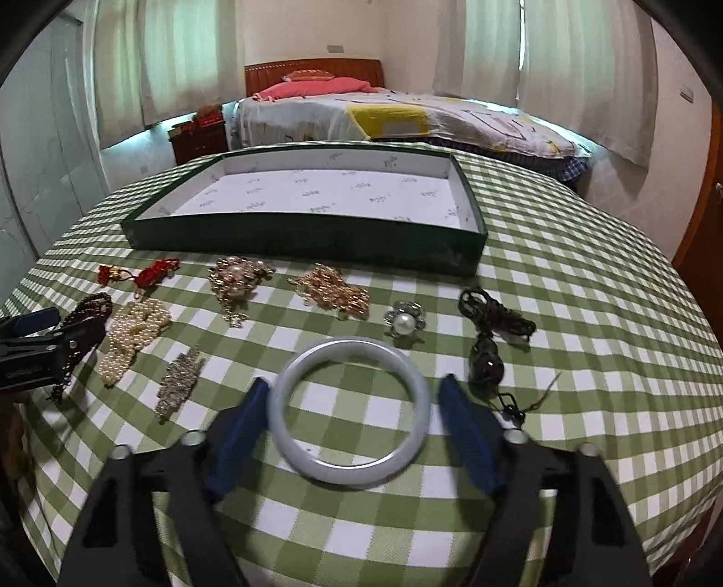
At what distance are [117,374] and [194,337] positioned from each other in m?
0.060

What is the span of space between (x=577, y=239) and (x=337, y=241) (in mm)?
267

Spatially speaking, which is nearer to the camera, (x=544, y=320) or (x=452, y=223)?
(x=544, y=320)

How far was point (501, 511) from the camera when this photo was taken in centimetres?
4.3

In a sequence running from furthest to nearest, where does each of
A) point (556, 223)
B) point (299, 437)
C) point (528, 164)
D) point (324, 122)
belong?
1. point (528, 164)
2. point (324, 122)
3. point (556, 223)
4. point (299, 437)

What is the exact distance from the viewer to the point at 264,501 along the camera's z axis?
3.16 inches

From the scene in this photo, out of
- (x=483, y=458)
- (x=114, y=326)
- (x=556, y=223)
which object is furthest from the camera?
(x=556, y=223)

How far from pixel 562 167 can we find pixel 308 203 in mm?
1349

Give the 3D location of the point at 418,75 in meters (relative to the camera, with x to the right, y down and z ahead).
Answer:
(0.524, -1.951, 1.887)

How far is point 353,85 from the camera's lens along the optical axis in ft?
5.935

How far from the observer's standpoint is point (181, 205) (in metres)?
0.289

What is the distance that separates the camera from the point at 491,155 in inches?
29.82

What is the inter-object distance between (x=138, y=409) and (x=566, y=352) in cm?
24.4

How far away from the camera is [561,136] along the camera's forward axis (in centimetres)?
103.8

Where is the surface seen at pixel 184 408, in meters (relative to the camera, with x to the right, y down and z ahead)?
(-0.086, 0.055, 0.108)

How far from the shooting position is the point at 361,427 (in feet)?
0.353

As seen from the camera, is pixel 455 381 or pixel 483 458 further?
pixel 455 381

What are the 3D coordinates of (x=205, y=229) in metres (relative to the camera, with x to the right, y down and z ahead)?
(-0.120, -0.052, 0.189)

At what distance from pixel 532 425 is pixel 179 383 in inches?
6.90

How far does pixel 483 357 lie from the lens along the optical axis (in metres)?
0.121

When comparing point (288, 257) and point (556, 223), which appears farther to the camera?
point (556, 223)

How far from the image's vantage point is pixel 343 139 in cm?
56.4

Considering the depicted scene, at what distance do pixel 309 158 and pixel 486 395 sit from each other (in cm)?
34.5
